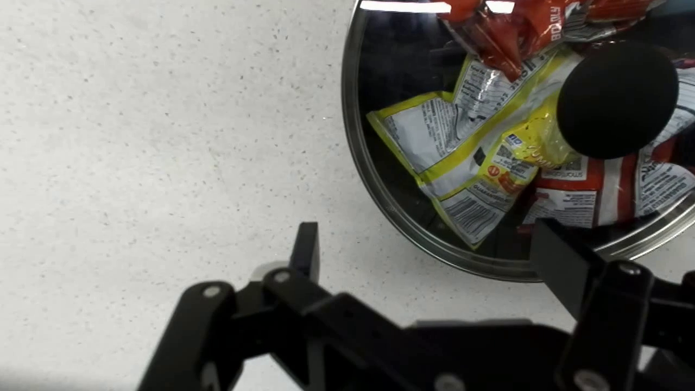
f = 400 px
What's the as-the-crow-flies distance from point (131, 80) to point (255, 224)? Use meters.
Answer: Just about 0.150 m.
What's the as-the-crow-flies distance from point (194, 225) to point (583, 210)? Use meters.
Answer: Just about 0.316 m.
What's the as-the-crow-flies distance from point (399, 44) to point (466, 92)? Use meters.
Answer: Just about 0.060 m.
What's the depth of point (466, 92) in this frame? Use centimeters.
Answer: 27.4 cm or so.
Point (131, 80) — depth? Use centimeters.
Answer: Looks like 30.6 cm.
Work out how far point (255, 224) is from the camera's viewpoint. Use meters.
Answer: About 0.350 m.
